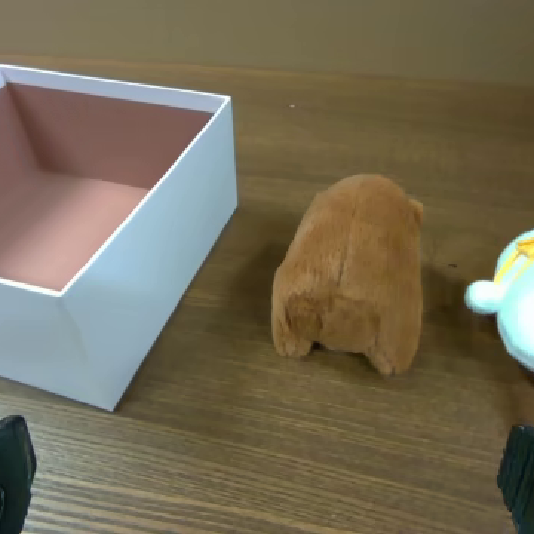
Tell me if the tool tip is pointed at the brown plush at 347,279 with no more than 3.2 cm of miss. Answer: no
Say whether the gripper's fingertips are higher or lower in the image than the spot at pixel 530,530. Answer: higher
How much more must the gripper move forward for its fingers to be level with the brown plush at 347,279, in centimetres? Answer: 13.5 cm
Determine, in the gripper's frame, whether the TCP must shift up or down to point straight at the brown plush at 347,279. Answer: down
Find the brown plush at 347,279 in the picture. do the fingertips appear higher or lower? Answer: lower
